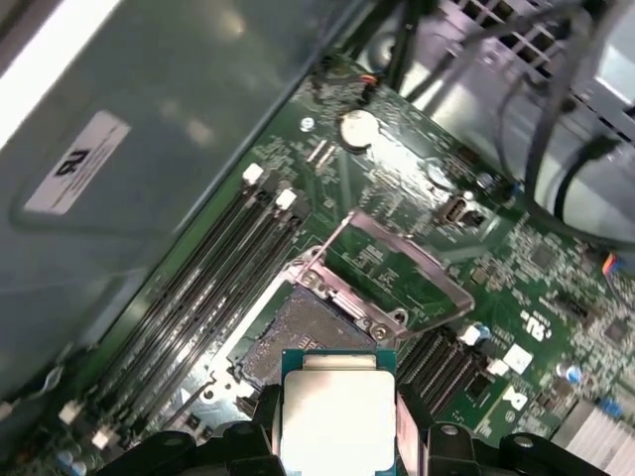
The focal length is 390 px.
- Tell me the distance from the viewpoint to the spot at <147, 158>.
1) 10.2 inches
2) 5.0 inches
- 2)
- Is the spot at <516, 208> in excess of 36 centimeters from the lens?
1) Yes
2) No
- 2)
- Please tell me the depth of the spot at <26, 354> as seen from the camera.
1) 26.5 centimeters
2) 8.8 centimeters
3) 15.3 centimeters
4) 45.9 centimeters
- 3)
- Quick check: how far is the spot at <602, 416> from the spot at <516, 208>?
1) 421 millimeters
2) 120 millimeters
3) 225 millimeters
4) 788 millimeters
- 2)
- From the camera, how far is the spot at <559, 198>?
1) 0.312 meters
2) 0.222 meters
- 2)
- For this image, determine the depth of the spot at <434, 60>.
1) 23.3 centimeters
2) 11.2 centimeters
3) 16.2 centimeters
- 1)
